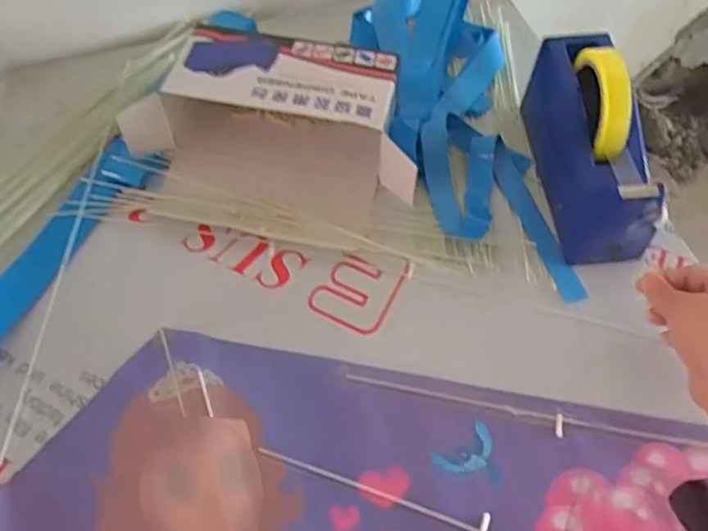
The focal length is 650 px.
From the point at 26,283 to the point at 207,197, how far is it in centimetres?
17.6

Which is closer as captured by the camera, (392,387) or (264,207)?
(392,387)

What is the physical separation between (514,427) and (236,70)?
402 millimetres

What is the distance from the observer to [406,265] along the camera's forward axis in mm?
586

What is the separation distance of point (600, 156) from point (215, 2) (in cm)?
49.2

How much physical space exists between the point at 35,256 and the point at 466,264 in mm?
387

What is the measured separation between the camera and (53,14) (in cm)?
71.0

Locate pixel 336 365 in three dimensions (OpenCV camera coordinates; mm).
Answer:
(-15, 84, 538)

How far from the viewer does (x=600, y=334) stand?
54.8cm

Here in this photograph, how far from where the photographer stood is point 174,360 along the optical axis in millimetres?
534

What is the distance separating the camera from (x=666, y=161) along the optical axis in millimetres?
1212

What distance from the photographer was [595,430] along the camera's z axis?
50.8 cm

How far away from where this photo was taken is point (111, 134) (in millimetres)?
652

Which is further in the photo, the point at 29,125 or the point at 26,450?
the point at 29,125

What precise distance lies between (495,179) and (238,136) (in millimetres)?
264

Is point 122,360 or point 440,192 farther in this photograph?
point 440,192

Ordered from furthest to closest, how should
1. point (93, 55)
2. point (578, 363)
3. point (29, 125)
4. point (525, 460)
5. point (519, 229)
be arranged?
point (93, 55) > point (29, 125) > point (519, 229) > point (578, 363) > point (525, 460)

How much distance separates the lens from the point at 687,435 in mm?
504

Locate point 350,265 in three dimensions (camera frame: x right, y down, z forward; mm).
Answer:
(-3, 0, 586)

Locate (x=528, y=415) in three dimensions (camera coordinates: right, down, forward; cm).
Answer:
(13.9, 12.0, 51.4)

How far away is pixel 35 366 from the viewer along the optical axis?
1.747 ft

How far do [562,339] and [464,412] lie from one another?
11.1cm

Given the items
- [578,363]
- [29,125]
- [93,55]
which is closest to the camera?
[578,363]
